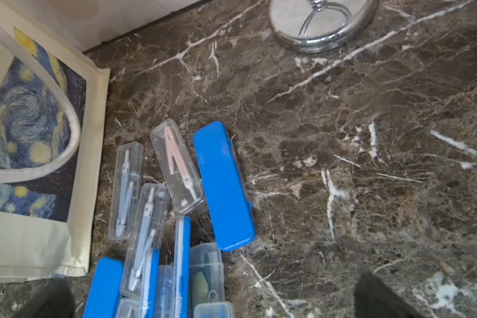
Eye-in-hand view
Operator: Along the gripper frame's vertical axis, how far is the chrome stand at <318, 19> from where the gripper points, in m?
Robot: It's 0.037m up in the gripper's frame.
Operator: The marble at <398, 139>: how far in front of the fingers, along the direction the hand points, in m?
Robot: That'd be 0.212m.
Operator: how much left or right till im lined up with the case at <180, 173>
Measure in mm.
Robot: Estimate: 47mm left.
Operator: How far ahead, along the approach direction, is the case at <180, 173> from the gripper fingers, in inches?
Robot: About 11.0in.
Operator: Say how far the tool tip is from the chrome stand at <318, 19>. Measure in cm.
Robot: About 37.4cm.
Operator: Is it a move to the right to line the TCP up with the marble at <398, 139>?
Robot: yes
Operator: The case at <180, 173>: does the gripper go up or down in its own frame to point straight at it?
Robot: It's down.
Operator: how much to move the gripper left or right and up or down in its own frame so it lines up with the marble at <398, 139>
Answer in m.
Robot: Go 0.198m right and 0.061m down.
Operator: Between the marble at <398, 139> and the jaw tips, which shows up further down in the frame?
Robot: In the frame, the jaw tips appear further down.
